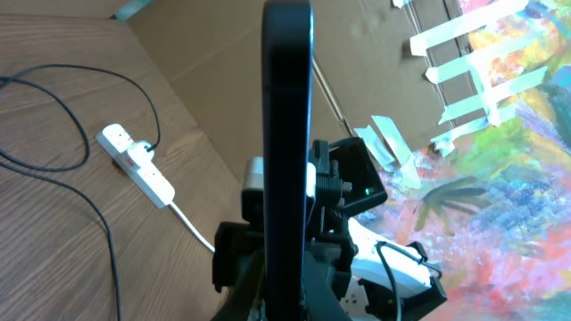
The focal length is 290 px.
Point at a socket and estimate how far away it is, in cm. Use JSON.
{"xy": [113, 138], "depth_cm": 58.9}
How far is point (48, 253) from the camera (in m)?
0.42
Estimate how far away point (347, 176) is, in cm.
26.8
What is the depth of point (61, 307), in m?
0.41
